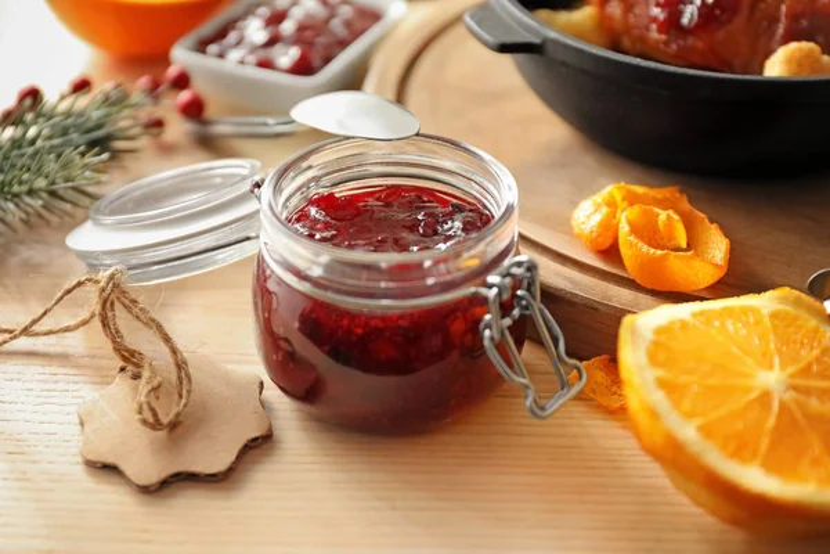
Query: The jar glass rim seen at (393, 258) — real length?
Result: That's around 0.078 meters.
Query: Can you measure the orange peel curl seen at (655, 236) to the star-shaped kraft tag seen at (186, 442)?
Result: About 0.170 meters, straight-line.
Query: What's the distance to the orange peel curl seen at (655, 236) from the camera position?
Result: Around 0.515 meters.
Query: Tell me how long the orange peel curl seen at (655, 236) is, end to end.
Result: Looks like 0.054 meters.
